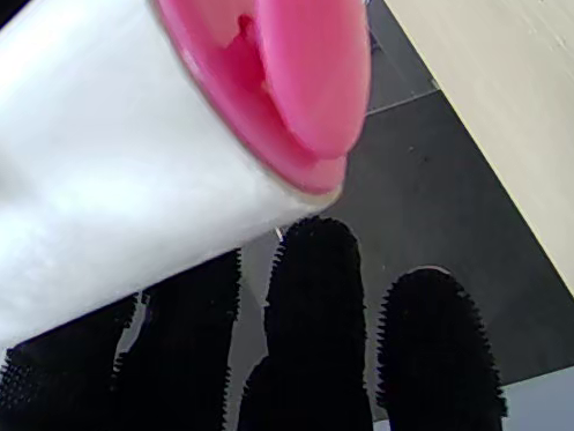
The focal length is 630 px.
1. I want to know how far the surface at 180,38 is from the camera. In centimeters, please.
7.0
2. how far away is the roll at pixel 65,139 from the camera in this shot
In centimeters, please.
7.7
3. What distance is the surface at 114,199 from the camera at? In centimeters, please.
8.1
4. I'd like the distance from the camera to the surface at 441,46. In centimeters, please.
48.1
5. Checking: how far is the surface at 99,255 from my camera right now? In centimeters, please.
8.8
